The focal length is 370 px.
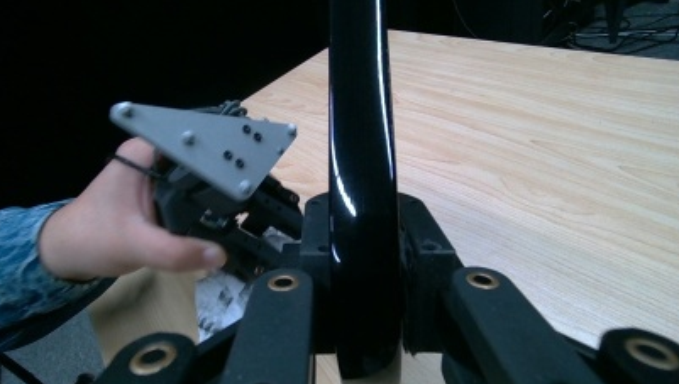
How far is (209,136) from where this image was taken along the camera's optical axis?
17.8 cm

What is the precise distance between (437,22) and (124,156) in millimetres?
1576

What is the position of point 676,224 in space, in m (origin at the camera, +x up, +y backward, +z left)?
(-0.023, -0.264, -0.238)

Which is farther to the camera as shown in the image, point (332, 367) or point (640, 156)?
point (640, 156)

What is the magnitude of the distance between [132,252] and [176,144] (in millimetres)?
81

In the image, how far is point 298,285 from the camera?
69 mm

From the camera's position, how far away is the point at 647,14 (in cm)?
164.1

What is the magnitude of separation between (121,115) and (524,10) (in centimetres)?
160.8

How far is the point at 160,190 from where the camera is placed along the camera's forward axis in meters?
0.210

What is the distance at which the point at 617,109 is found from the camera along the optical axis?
36.3 centimetres

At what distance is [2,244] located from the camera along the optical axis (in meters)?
0.223

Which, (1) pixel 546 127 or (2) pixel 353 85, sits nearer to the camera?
(2) pixel 353 85

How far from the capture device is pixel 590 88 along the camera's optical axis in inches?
15.59

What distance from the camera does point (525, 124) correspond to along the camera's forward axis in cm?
38.1

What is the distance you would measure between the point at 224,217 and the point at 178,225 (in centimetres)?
2.6

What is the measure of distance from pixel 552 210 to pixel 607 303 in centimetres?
8.3

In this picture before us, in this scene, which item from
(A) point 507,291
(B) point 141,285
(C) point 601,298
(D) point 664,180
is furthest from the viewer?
(B) point 141,285

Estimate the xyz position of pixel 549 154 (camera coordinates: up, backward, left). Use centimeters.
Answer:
(3.4, -34.3, -19.4)

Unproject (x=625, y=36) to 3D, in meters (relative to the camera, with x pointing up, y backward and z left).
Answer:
(0.646, -1.553, -1.185)

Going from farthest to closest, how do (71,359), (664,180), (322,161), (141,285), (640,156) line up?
(71,359), (322,161), (141,285), (640,156), (664,180)

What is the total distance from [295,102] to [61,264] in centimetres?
38.8

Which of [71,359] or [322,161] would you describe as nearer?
[322,161]

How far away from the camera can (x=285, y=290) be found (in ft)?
0.224
